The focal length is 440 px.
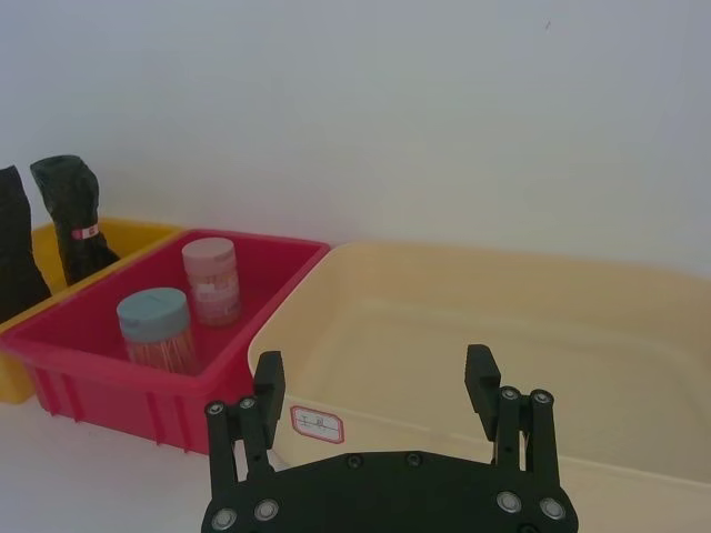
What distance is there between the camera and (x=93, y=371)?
28.3 cm

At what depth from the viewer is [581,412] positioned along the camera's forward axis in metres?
0.343

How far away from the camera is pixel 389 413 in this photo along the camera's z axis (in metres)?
0.350

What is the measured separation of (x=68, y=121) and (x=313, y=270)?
0.378 meters

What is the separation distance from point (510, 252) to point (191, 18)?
15.43 inches

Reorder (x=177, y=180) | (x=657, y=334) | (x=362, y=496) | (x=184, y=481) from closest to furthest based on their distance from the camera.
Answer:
(x=362, y=496) < (x=184, y=481) < (x=657, y=334) < (x=177, y=180)

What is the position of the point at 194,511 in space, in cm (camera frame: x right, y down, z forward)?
(-10.2, 15.4, 27.3)

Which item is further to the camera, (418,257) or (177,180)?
(177,180)

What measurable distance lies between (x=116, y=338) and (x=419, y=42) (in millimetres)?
387

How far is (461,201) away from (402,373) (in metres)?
0.176

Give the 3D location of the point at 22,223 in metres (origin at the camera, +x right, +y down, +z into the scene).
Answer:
(-0.292, -0.038, 0.378)

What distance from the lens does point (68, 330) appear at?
0.361 m

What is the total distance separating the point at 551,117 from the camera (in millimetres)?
374

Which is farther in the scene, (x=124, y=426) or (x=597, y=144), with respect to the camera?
(x=597, y=144)

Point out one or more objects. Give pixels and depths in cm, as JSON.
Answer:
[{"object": "cream tub", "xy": [622, 333], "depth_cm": 41.0}]

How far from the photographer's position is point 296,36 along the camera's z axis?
0.408 meters

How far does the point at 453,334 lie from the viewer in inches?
17.43

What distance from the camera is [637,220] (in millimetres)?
384
